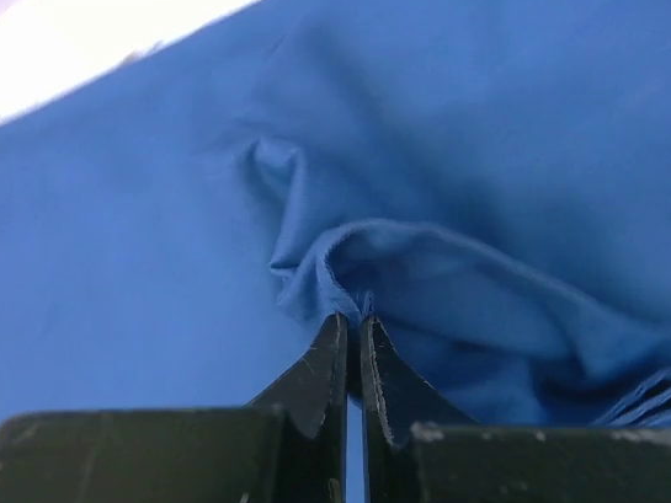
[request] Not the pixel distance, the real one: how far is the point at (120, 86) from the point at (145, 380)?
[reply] About 14.8 cm
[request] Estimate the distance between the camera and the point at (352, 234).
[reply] About 15.4 cm
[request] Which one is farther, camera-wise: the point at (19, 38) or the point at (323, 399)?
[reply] The point at (19, 38)
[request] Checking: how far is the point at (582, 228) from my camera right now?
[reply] About 16.9 cm
